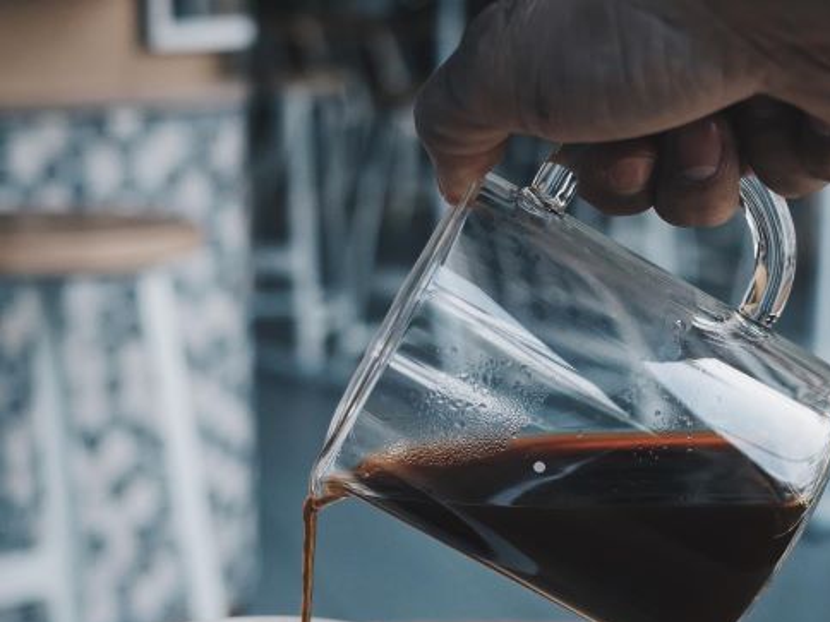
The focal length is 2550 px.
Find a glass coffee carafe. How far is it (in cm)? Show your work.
Position in the image: (594, 415)
Opposite edges: (383, 328), (810, 508)
Span in pixels = sqrt((810 - 383)**2 + (508 - 328)**2) = 463 px
Real span ~ 11.0 cm
Depth = focal length * real span / span in pixels = 2550 * 11.0 / 463 = 60.6 cm
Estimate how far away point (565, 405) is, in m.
0.597
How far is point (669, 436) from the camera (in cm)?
60.1
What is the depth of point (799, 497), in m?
0.619
